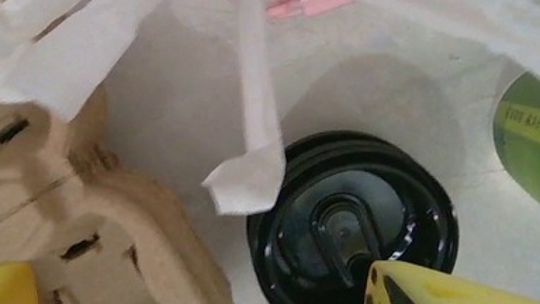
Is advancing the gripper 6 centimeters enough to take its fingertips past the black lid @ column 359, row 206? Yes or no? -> no
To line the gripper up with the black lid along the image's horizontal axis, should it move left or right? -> right
